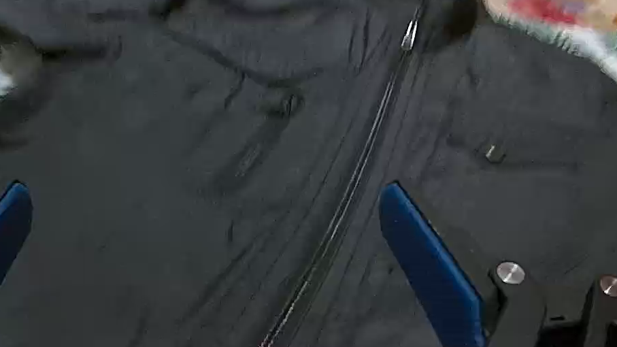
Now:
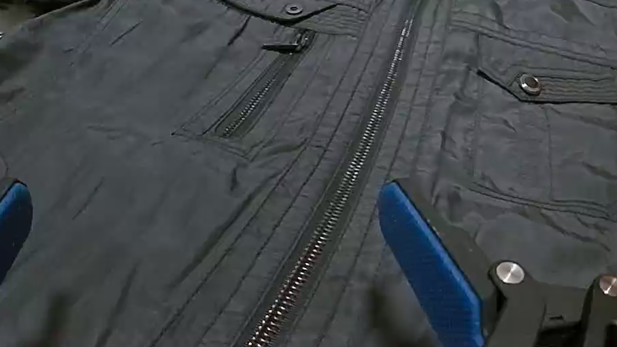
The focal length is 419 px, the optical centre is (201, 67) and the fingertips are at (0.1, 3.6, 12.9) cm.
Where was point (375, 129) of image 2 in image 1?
[353, 190]
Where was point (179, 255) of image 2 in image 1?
[185, 296]
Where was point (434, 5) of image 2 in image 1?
[414, 70]
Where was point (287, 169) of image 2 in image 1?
[277, 224]
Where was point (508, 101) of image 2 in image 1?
[475, 164]
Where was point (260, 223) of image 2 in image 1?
[253, 272]
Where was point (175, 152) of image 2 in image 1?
[178, 205]
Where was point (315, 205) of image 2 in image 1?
[300, 258]
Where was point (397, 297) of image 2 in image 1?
[366, 335]
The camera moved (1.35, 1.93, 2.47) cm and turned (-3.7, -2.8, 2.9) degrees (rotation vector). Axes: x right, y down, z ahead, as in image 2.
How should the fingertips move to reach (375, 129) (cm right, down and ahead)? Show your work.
Match in image 1: (353, 190)
Lens distortion: too large to triangulate
Depth by eye: about 18.3 cm
Right of the camera: about 8.2 cm
Down from the camera: about 2.9 cm
From the fingertips = (right, down, depth) - fingertips = (8.2, 2.9, 18.3) - (0.1, 3.6, 12.9) = (8.1, -0.7, 5.4) cm
Between the fingers? no
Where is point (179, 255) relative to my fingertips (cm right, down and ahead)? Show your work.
Match in image 1: (185, 296)
Lens distortion: noticeable, but triangulation still works here
Corrected for the turn = (185, 296) rotated by (3.7, 2.8, -2.9) degrees = (216, 262)
Shift in x = 216 - 179 = 37 px
Pixels from centre = 216 - 201 = 15 px
Depth = (focal length * move right - pixels from centre * move ahead) / shift = (419 * 1.35 - 15 * 2.47) / 37 = (565.65 - 37.05) / 37 = 528.6 / 37 = 14.3 cm
Right of the camera: about -0.8 cm
Down from the camera: about 6.9 cm
From the fingertips = (right, down, depth) - fingertips = (-0.8, 6.9, 14.3) - (0.1, 3.6, 12.9) = (-0.9, 3.3, 1.4) cm
Between the fingers? no
